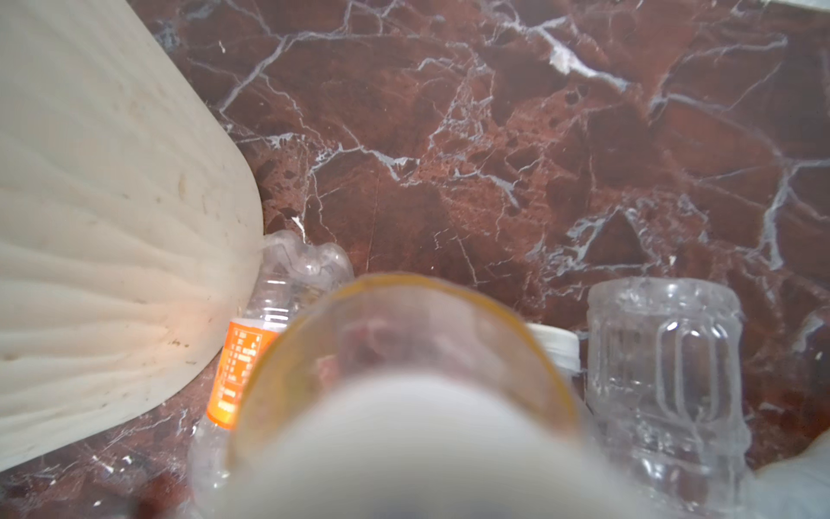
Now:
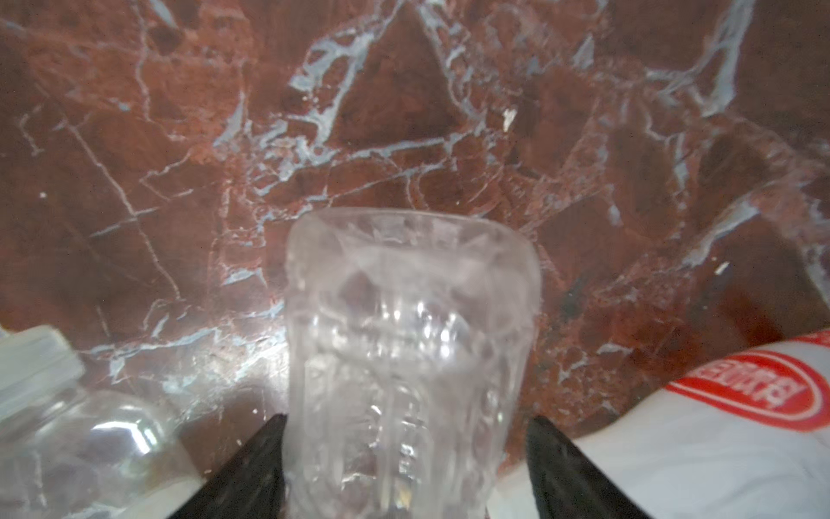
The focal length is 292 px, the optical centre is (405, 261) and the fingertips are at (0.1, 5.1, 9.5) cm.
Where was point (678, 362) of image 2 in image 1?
[821, 425]
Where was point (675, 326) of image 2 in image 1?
[806, 395]
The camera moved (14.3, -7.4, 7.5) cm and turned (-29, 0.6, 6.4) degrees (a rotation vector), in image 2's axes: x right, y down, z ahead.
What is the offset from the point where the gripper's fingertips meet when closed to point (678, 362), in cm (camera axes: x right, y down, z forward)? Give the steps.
Same point in image 1: (821, 425)
Lens distortion: small
With the camera's turn undone = (821, 425) rotated by (29, -0.6, -6.4) degrees = (779, 222)
Shift in y = 222 - 362 = -140 px
Pixels from centre = 222 - 261 = -39 px
Depth = (focal length · move down - pixels from centre · move ahead) / shift = (292 · (-7.4) - (-39) · 7.5) / (-140) = (-2160.8 - (-292.5)) / (-140) = -1868.3 / (-140) = 13.3 cm
Right of the camera ≈ 12.5 cm
Down from the camera ≈ 4.4 cm
From the fingertips = (right, down, depth) - fingertips = (12.5, 4.4, 13.3) - (0.1, 5.1, 9.5) = (12.4, -0.7, 3.8) cm
Between the fingers? no
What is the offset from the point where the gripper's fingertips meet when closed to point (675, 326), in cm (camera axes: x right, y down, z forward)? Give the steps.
Same point in image 1: (806, 395)
Lens distortion: small
With the camera's turn undone = (806, 395) rotated by (29, -0.6, -6.4) degrees = (779, 197)
Shift in y = 197 - 326 = -129 px
Pixels from centre = 197 - 261 = -64 px
Depth = (focal length · move down - pixels from centre · move ahead) / shift = (292 · (-7.4) - (-64) · 7.5) / (-129) = (-2160.8 - (-480)) / (-129) = -1680.8 / (-129) = 13.0 cm
Right of the camera ≈ 12.1 cm
Down from the camera ≈ 2.7 cm
From the fingertips = (right, down, depth) - fingertips = (12.1, 2.7, 13.0) - (0.1, 5.1, 9.5) = (12.0, -2.4, 3.5) cm
Between the fingers? no
